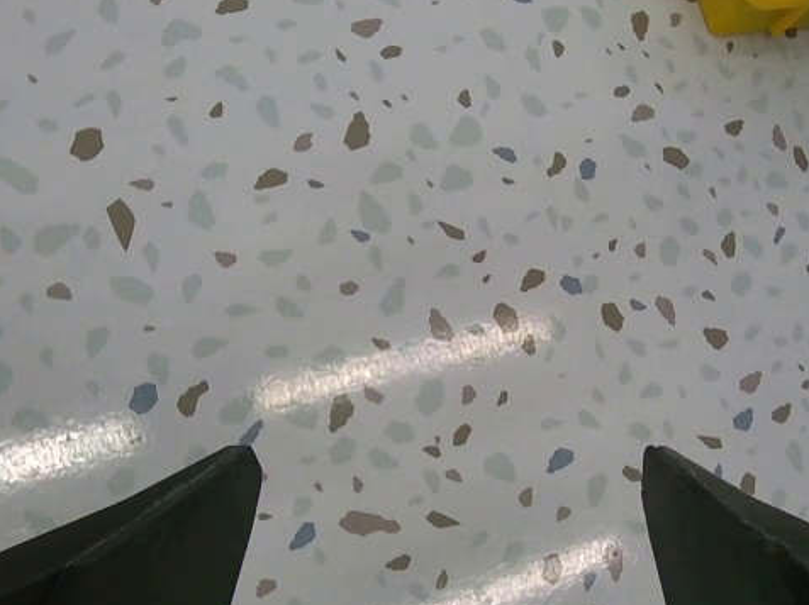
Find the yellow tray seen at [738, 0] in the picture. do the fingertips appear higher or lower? In the picture, the fingertips appear lower than the yellow tray seen at [738, 0].
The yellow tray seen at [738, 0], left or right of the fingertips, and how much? 18.7cm right.
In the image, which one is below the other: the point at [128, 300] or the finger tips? In the image, the finger tips are below the point at [128, 300].
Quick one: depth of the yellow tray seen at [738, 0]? I'd say 45.2cm.
